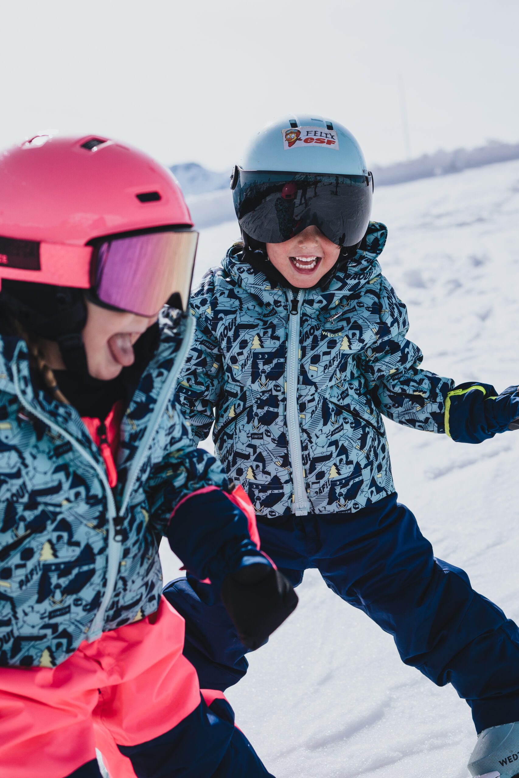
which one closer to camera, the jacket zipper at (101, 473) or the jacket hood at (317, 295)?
I'd say the jacket zipper.
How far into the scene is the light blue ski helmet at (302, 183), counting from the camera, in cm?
180 cm from the camera.
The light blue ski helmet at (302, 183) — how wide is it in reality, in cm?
Around 22 cm across.
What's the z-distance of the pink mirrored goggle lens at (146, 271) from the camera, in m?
The depth is 1.38 m.
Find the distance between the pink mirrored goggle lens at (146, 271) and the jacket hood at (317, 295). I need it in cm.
About 49 cm apart.
